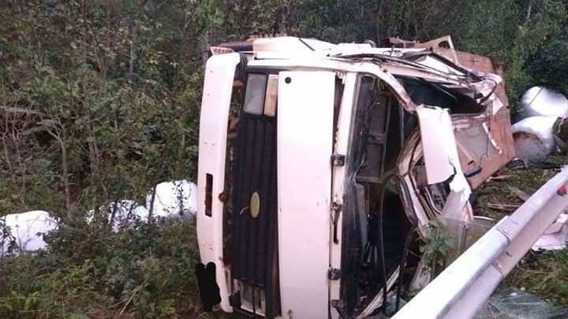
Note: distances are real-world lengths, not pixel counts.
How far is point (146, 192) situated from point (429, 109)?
9.83 feet

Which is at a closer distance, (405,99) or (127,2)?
(405,99)

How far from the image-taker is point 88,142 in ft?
17.6

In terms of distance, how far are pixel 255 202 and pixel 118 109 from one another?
243cm

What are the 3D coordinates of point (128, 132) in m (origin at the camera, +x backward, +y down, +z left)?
(-5.27, -0.26, 1.52)

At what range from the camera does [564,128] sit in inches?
367

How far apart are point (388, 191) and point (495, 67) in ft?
17.8

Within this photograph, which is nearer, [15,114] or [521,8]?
[15,114]

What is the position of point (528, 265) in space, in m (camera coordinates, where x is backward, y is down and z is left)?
(-4.13, 0.81, -1.87)

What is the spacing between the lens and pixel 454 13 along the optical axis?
9.28 metres

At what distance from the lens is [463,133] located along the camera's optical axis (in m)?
5.19

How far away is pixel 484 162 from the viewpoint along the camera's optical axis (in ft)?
19.6

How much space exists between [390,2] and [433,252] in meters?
6.84

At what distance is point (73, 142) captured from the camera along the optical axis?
17.6 feet

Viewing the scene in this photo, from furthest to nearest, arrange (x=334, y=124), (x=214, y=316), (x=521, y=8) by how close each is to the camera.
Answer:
(x=521, y=8)
(x=214, y=316)
(x=334, y=124)

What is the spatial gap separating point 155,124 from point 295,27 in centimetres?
416

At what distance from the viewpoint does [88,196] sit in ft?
17.3

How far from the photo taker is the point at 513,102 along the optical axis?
10688 mm

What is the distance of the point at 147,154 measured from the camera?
523 centimetres

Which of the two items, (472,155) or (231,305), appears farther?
(472,155)

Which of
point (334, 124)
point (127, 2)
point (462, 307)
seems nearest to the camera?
point (462, 307)

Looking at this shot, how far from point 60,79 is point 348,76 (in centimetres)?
335

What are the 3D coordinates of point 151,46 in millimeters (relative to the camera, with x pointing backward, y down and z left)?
(-6699, -1398, 1637)
